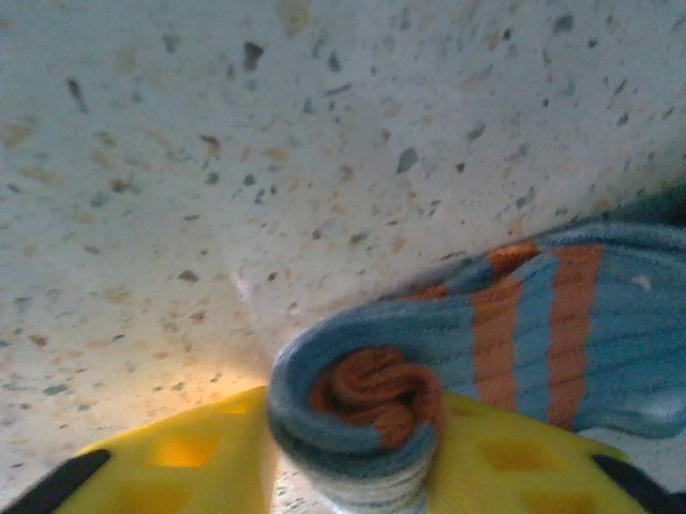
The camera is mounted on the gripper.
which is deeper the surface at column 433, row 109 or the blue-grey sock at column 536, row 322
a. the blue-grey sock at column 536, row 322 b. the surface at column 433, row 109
a.
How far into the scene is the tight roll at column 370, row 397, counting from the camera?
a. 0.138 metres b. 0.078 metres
b.
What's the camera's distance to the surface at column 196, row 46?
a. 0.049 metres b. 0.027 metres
a.
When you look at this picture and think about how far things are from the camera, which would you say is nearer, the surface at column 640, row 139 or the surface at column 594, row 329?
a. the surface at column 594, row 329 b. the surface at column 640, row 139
b.
